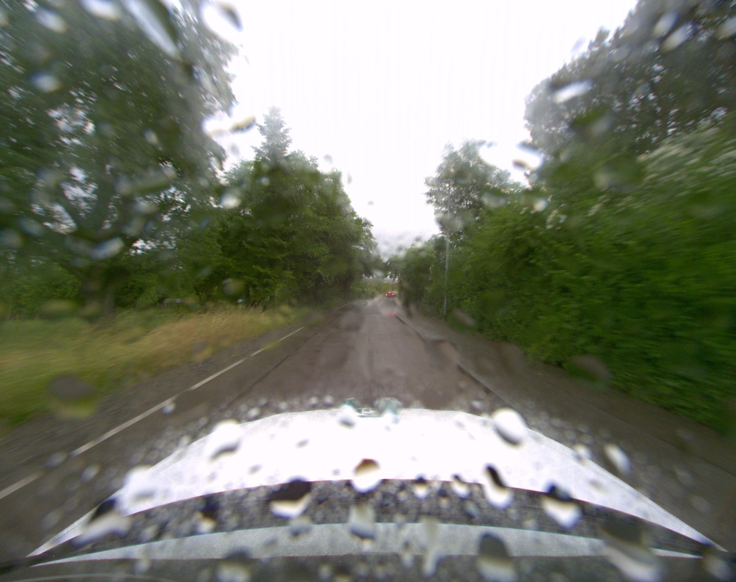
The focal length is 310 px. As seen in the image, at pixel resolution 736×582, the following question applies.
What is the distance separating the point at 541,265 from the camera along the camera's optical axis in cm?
654

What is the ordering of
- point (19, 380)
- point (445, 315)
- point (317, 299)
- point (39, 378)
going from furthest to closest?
point (317, 299)
point (445, 315)
point (39, 378)
point (19, 380)

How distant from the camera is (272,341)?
9.95 meters

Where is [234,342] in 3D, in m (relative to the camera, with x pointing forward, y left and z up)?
(8.97, 3.89, -1.49)

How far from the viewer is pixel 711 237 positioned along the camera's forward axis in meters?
3.62

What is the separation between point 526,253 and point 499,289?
57.0 inches

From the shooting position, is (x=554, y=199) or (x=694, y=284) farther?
(x=554, y=199)

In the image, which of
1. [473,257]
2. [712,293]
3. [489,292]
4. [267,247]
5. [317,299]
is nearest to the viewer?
[712,293]

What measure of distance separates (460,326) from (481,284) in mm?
2531

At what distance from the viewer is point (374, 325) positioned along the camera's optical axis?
14.8 meters

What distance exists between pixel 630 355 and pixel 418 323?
10.4m

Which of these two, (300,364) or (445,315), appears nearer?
(300,364)

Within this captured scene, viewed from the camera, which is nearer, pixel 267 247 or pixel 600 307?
pixel 600 307

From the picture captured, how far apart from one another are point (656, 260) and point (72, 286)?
29.5m

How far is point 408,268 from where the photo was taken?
22.8 m

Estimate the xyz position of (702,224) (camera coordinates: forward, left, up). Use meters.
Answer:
(3.62, -3.87, 0.75)

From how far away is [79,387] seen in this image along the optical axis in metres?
4.48

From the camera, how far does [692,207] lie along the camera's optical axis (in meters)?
3.94

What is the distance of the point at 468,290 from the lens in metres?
11.1

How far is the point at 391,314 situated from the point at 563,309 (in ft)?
54.1

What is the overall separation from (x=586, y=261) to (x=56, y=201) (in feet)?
28.7

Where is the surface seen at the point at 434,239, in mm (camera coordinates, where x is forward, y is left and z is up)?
(14035, -2978, 2314)

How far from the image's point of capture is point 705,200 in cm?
389
